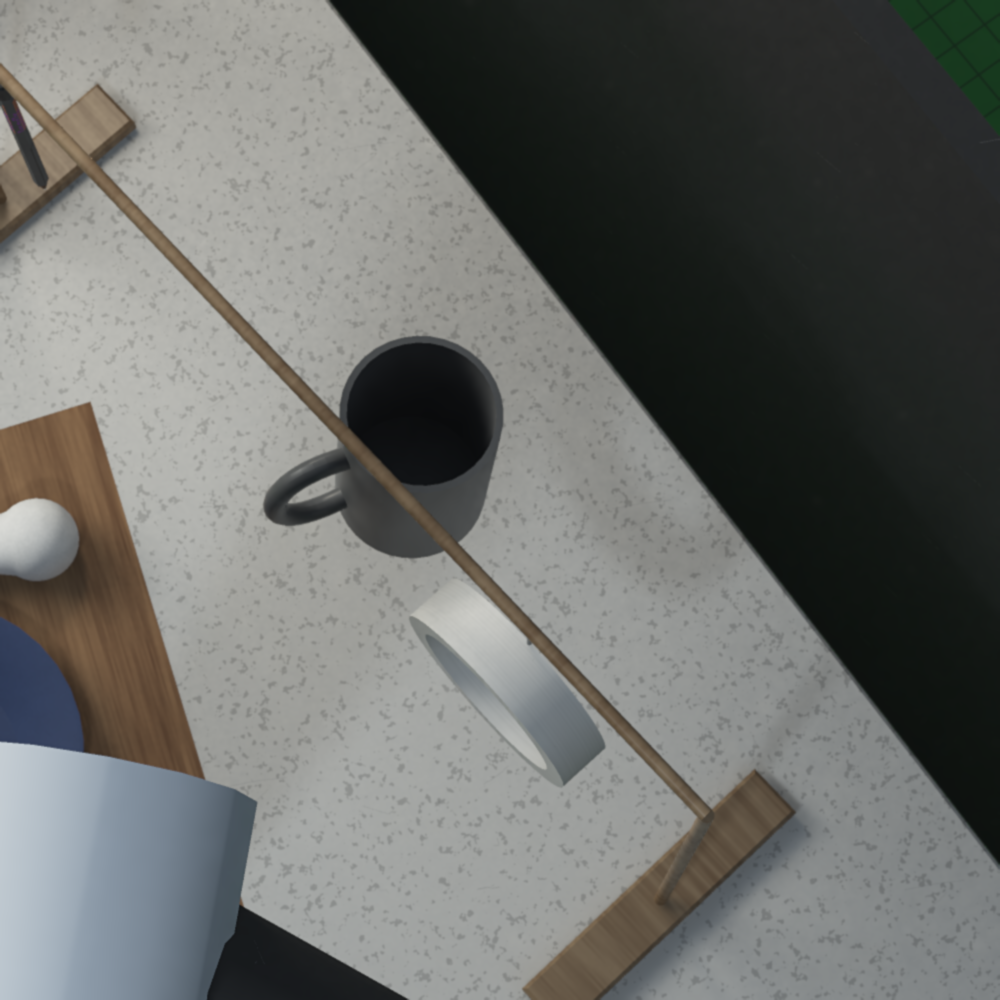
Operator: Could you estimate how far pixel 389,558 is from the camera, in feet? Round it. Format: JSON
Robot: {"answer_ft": 5}
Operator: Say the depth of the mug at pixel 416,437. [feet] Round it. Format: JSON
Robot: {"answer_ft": 4}
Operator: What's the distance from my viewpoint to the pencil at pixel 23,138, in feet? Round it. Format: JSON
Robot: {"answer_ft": 4}
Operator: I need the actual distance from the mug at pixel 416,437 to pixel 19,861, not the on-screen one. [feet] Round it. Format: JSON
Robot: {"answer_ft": 2}
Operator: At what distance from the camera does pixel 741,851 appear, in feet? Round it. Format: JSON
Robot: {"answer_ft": 5}
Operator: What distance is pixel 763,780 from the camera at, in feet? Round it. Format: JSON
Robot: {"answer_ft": 5}
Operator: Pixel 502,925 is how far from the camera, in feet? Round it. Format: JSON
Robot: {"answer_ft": 5}
